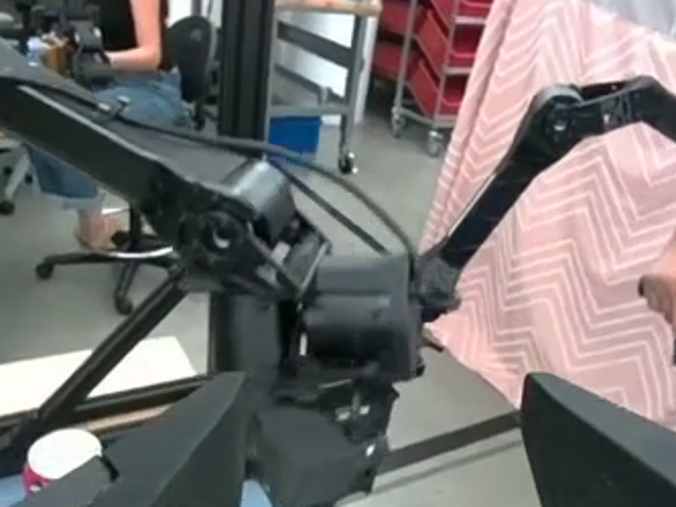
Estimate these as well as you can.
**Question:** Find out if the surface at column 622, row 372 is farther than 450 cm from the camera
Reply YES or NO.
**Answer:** NO

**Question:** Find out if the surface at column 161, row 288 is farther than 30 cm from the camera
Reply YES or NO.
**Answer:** YES

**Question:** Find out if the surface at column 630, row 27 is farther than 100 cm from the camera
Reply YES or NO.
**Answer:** YES

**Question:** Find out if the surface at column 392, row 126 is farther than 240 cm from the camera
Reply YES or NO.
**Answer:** YES

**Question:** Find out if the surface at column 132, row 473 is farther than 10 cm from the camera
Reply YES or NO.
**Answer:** NO

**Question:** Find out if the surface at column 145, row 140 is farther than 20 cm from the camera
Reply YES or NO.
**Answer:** YES

